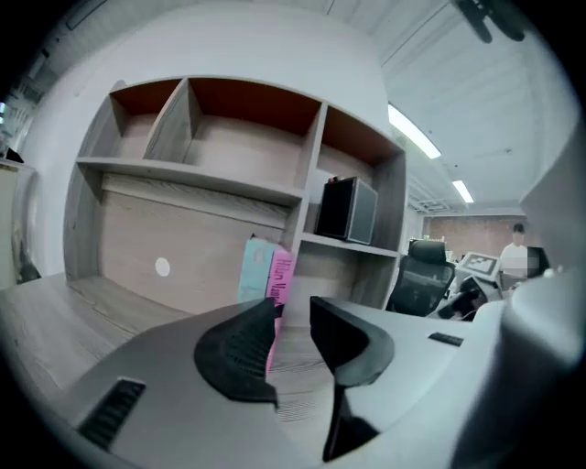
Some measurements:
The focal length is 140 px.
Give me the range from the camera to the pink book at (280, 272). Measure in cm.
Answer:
18.1
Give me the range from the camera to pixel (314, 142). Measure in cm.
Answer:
21.7
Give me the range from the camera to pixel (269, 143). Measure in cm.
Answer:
32.0
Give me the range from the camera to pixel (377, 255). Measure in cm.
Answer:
33.0
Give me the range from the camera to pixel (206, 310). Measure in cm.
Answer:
29.9
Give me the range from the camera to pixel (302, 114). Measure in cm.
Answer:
25.6
